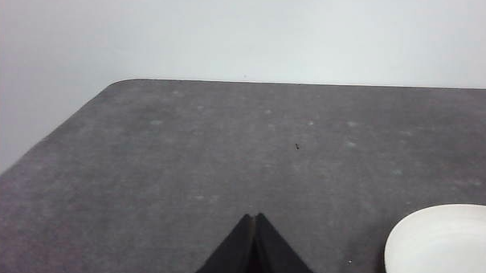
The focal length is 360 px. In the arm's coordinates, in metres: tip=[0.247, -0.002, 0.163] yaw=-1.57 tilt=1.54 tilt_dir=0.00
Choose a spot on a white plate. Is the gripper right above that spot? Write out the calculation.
White plate: pixel (452, 265)
Where the gripper would land: below the picture
Gap right in the picture ≈ 0.166 m
Gap up in the picture ≈ 0.139 m
Picture right, in the arm's axes = (cos(yaw), sin(yaw)) = (cos(-1.57), sin(-1.57)) = (0.001, -1.000)
Picture up, in the arm's axes = (-sin(yaw), cos(yaw)) = (1.000, 0.001)
Move = gap right · picture right + gap up · picture up = 0.166 · (0.001, -1.000) + 0.139 · (1.000, 0.001) = (0.139, -0.166) m
Target = tip + move = (0.247, -0.002) + (0.139, -0.166) = (0.386, -0.168) m
Distance to move = √(0.139² + (-0.166)²) = 0.217 m
Lined up (within 0.02 m)? 0.217 ≥ 0.02, so no
